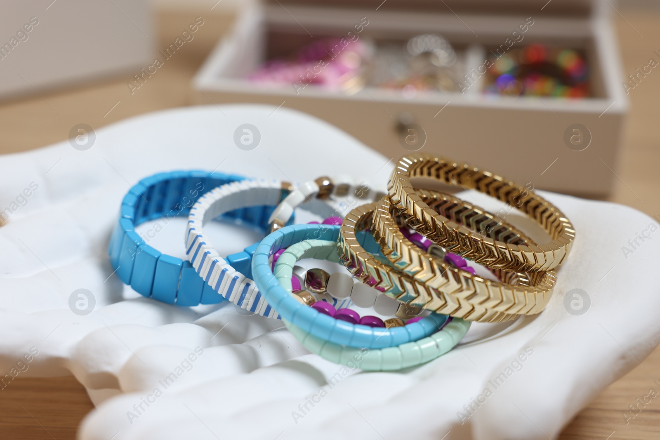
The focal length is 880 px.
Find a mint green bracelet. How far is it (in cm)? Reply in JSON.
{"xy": [387, 354], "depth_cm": 26.4}
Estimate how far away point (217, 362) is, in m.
0.268
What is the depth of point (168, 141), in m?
0.369
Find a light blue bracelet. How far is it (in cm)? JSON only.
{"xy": [312, 314], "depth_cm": 26.2}
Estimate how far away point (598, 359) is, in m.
0.255
